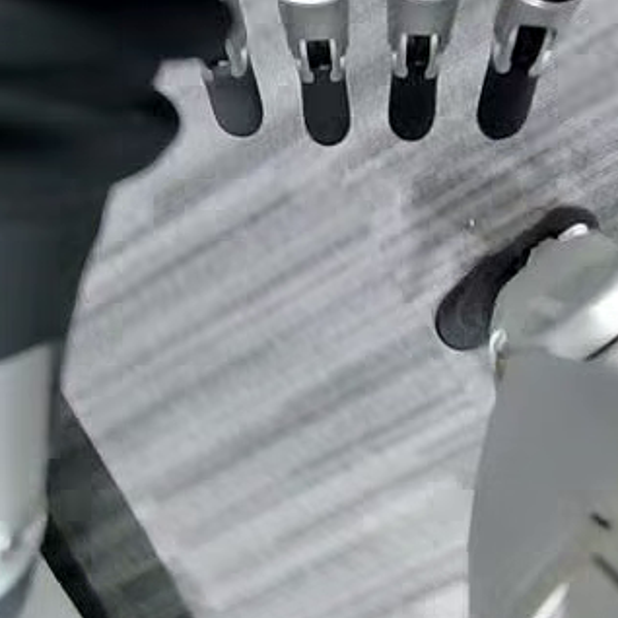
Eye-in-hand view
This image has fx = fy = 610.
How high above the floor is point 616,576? About 47.4 cm.
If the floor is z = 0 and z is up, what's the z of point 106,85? About 51.1 cm.
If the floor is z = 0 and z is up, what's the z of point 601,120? About 0.0 cm.
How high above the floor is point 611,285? About 29.8 cm.
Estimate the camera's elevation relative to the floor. About 56.6 cm.
